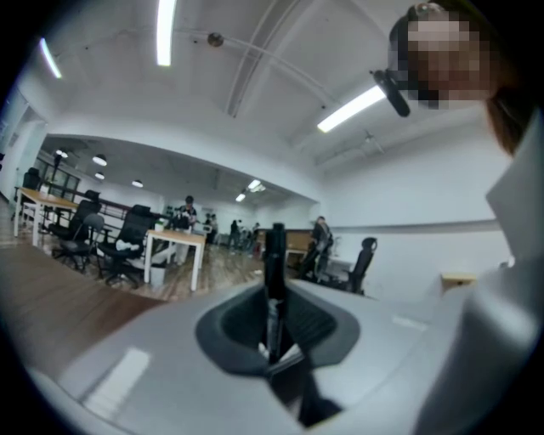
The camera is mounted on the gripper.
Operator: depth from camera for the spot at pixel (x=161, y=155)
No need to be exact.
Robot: 3.6 m.
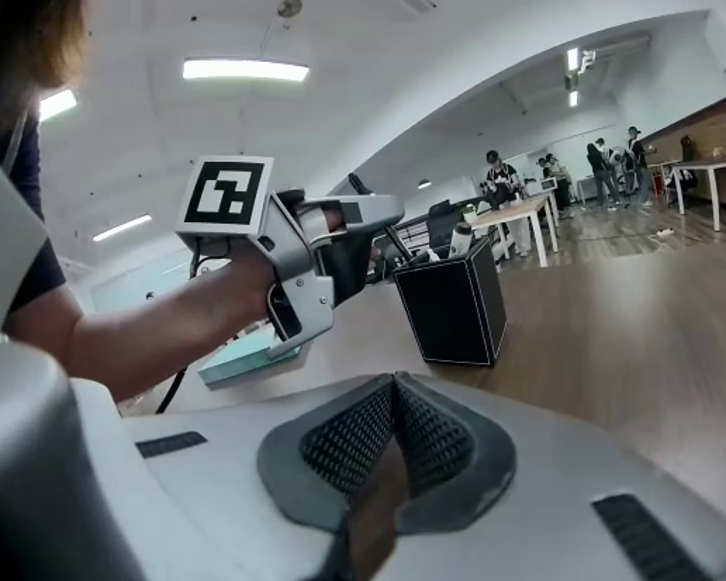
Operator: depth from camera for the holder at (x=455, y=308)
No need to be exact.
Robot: 0.2 m.
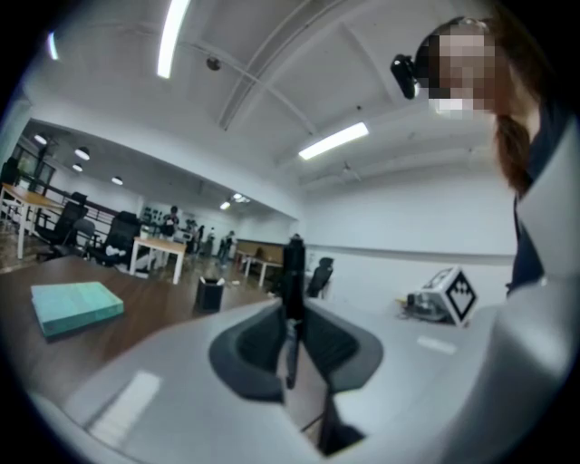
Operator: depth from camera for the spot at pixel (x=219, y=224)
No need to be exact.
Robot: 5.5 m.
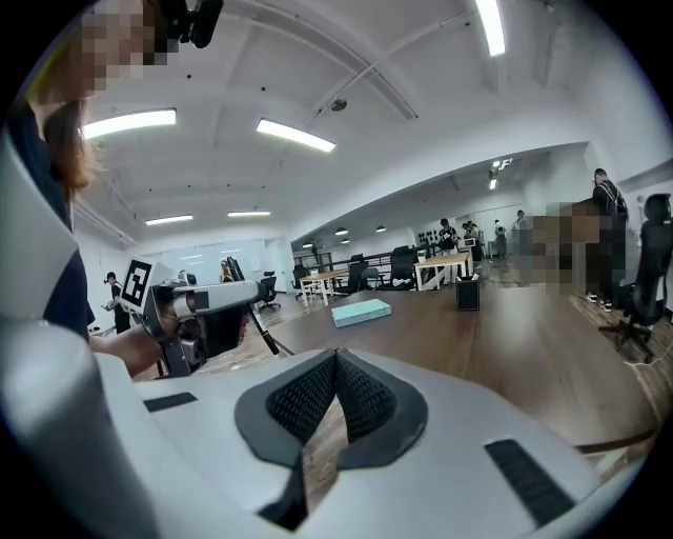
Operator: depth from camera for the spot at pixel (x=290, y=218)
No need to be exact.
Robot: 5.6 m.
